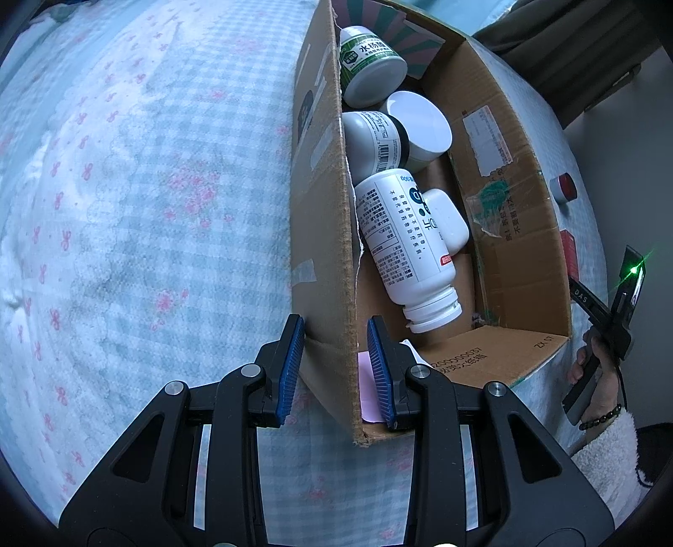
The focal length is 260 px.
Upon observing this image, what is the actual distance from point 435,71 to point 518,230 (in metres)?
0.206

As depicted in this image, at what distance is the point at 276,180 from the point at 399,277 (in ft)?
0.345

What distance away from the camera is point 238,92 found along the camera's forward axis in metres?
0.171

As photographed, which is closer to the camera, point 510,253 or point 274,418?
point 274,418

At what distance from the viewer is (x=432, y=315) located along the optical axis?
148mm

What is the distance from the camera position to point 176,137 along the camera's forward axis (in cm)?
14.7

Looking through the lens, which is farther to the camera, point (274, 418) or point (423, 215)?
point (423, 215)

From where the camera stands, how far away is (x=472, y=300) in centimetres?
19.9

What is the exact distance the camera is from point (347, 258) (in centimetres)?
8.5

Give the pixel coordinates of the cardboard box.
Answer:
(326, 235)

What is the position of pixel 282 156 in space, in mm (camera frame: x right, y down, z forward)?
(-39, -80, 175)

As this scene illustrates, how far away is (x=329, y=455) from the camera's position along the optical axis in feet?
0.452

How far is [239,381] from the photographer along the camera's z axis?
7.0 centimetres

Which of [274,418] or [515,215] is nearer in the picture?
[274,418]

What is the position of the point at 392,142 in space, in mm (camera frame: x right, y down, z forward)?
(36, -78, 148)

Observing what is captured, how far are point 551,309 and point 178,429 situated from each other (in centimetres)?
21.7

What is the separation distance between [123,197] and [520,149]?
29.9cm

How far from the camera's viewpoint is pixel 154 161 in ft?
0.454
